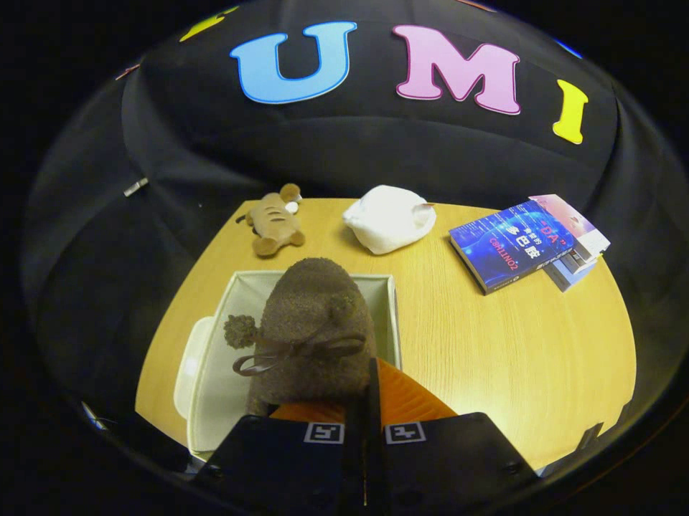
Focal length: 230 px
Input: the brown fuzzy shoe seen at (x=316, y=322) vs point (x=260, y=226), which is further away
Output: point (x=260, y=226)
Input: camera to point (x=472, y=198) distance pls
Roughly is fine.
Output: 0.64 metres
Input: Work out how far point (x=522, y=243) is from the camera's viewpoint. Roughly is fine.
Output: 0.38 metres
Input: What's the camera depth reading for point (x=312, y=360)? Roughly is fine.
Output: 0.12 metres
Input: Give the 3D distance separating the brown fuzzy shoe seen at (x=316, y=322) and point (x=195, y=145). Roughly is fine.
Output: 0.84 metres
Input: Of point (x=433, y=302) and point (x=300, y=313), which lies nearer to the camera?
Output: point (x=300, y=313)
